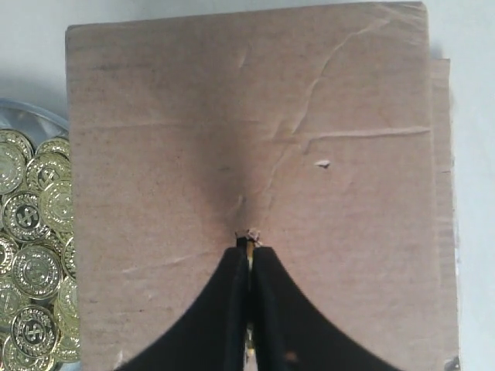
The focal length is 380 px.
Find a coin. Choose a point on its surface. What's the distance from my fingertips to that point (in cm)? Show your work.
Where the fingertips would meet: pixel (251, 277), depth ≈ 12.0 cm
Coin: pixel (36, 270), depth ≈ 24.2 cm
Forward = object depth - fingertip depth = 24.2 - 12.0 = 12.2 cm
Right of the fingertips ≈ -13.4 cm
Down from the fingertips ≈ 2.9 cm
Straight-line distance = √(forward² + right² + down²) = √(12.2² + (-13.4)² + 2.9²) = 18.4 cm
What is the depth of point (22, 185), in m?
0.245
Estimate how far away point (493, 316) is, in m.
0.231
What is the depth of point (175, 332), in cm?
7.2
